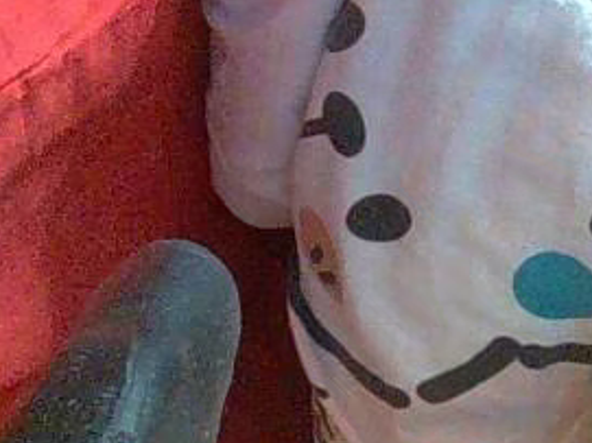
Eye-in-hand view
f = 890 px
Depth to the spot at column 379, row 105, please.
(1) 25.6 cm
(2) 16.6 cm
(1)
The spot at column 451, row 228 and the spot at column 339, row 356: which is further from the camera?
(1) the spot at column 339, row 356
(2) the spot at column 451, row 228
(1)
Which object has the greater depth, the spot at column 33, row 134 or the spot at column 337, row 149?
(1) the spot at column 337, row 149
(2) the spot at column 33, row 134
(1)
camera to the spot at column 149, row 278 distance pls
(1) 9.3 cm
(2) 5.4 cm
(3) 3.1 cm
(1)
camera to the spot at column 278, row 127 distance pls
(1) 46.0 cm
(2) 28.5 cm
(2)
